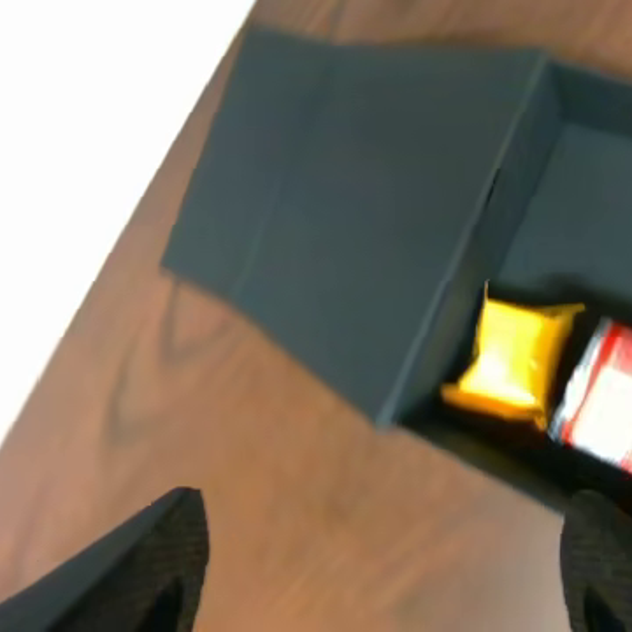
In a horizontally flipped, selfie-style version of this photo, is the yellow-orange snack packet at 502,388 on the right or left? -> Left.
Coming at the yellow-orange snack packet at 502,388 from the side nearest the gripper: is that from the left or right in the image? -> Left.
